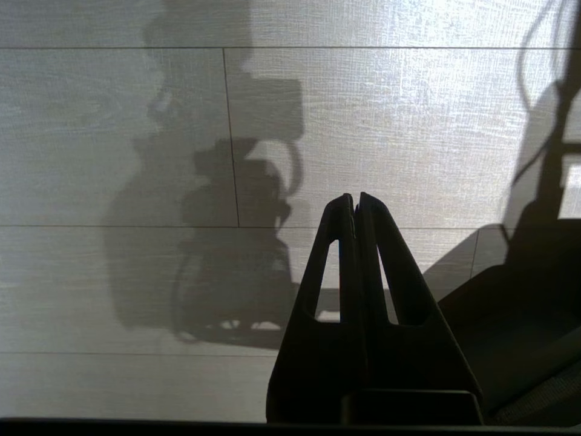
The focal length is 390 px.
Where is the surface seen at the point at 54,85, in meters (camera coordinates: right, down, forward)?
(-0.240, -0.136, 0.423)

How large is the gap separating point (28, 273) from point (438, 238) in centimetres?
50.9

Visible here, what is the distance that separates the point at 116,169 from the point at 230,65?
17.3cm

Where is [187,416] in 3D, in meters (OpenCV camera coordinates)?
(-0.152, 0.295, 0.594)

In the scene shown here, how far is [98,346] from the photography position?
559 mm

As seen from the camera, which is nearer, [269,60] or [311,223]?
[269,60]

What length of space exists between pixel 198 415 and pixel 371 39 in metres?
0.554

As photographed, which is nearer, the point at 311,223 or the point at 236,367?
the point at 311,223

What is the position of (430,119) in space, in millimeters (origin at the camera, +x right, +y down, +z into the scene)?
(144, -101, 398)

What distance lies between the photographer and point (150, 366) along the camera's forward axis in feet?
1.849

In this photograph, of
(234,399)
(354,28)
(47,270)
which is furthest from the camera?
(234,399)

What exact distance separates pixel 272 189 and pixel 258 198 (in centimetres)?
2.0

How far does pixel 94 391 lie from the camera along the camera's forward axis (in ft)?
1.951

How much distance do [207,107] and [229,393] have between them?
39.7 centimetres

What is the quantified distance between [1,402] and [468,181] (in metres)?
0.731

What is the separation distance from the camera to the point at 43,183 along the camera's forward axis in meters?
0.469

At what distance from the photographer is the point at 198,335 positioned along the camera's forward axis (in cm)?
53.4

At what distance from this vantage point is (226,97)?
0.410m

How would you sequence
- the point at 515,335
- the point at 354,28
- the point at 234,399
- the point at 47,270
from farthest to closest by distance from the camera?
the point at 234,399, the point at 47,270, the point at 515,335, the point at 354,28

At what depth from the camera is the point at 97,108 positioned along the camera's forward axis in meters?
0.427

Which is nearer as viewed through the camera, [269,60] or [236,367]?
[269,60]

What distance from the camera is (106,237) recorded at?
488 mm

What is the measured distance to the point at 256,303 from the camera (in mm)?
505
